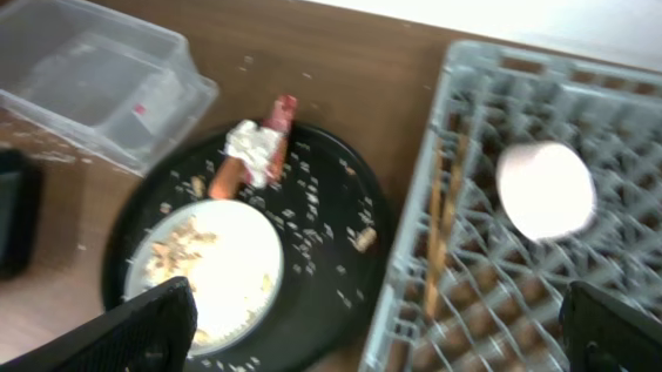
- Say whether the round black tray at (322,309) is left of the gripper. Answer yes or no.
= Yes.
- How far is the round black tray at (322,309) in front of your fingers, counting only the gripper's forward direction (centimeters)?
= 26.4
